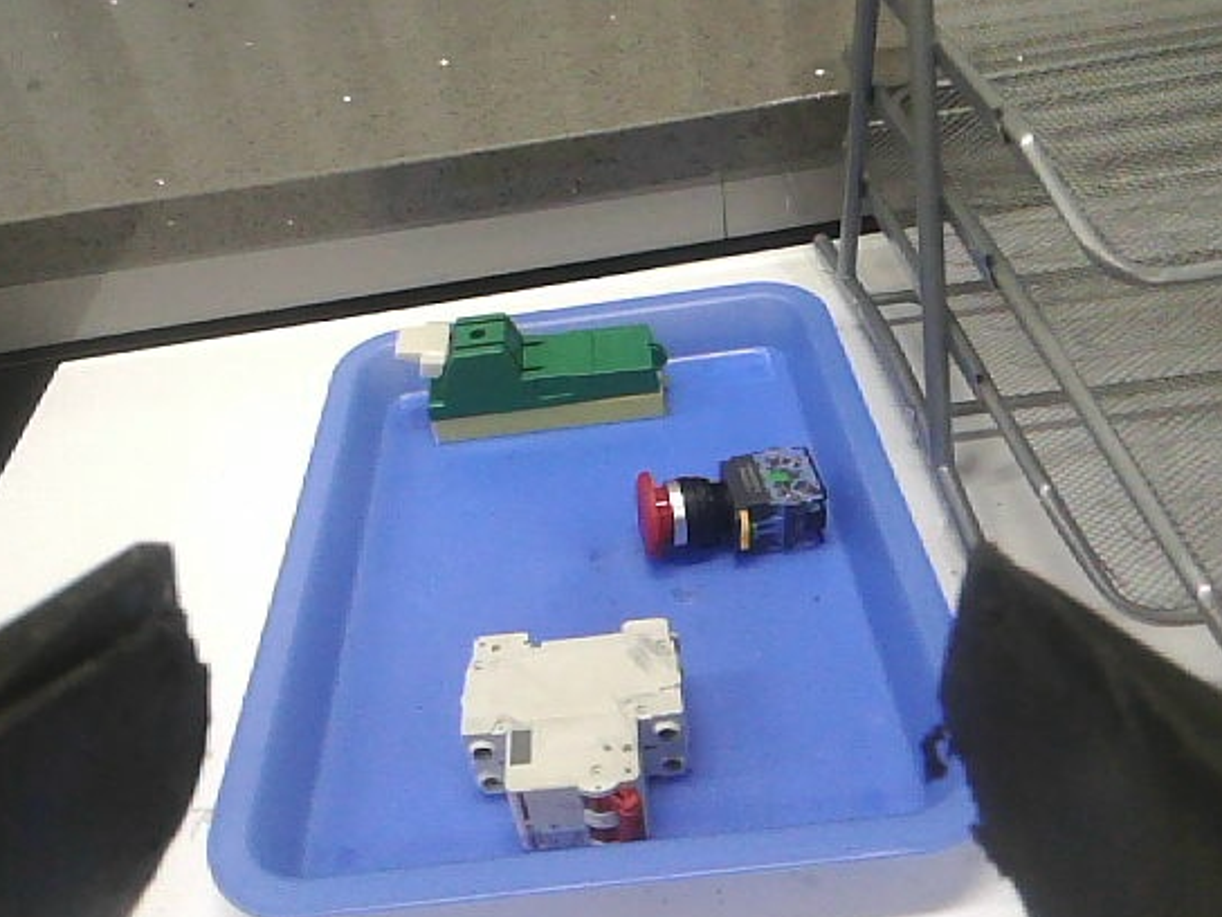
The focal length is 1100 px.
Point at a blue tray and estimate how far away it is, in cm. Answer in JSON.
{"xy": [427, 547], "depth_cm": 49.8}
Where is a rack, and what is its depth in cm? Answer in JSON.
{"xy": [1081, 169], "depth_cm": 38.5}
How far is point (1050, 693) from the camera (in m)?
0.084
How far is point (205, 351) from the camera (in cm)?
66.3
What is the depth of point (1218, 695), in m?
0.073
